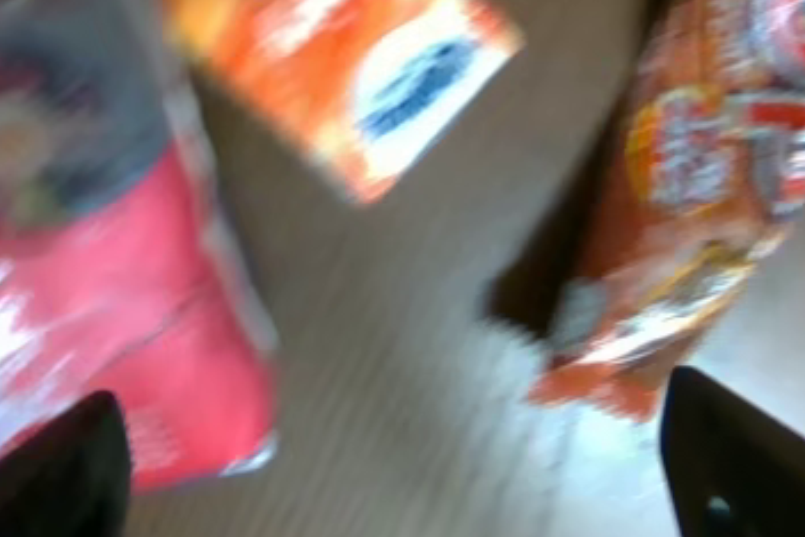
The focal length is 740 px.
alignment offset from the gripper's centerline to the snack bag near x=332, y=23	Left: 1cm and up: 3cm.
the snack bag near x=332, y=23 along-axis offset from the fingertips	9cm.
